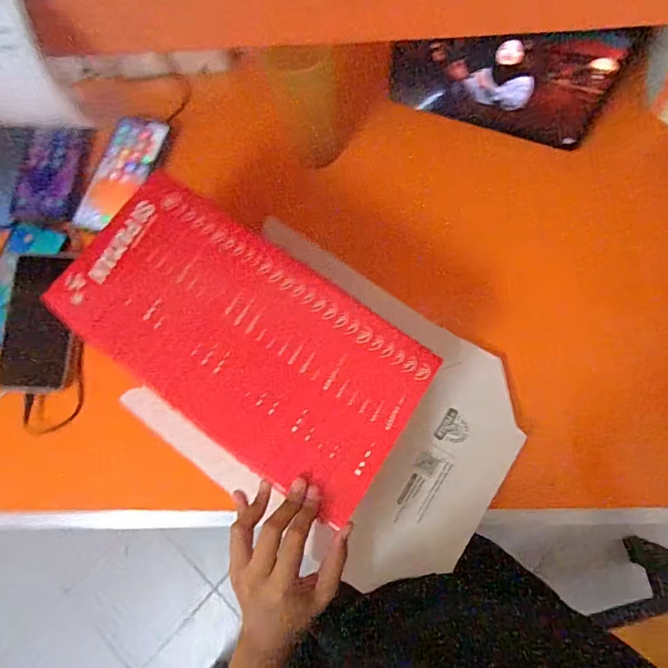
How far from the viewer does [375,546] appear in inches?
18.98

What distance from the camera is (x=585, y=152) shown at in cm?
58.9

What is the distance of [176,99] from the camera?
2.134ft

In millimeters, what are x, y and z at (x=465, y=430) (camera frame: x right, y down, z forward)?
(146, 107, 509)

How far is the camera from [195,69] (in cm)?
65.4

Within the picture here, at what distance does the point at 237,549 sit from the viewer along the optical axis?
38.5 centimetres

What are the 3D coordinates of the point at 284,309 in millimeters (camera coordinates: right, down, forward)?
(-46, -22, 443)

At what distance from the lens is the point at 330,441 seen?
1.365 feet

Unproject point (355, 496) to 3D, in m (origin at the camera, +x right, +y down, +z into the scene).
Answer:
(0.019, 0.142, 0.405)

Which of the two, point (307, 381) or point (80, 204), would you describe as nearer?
point (307, 381)

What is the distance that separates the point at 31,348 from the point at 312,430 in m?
0.378

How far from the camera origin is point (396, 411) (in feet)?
1.349

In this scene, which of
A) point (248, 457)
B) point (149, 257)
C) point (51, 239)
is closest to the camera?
point (248, 457)

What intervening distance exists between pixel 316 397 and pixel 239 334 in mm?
96

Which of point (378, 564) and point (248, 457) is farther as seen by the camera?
point (378, 564)

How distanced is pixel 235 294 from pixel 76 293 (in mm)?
156

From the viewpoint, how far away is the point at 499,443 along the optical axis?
0.501 metres

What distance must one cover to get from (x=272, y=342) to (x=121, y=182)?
0.346m

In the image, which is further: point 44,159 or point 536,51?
point 44,159

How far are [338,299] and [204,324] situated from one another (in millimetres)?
130

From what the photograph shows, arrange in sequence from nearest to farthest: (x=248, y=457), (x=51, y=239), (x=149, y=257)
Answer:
(x=248, y=457)
(x=149, y=257)
(x=51, y=239)

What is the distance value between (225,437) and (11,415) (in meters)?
0.298

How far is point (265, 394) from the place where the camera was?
1.402 ft
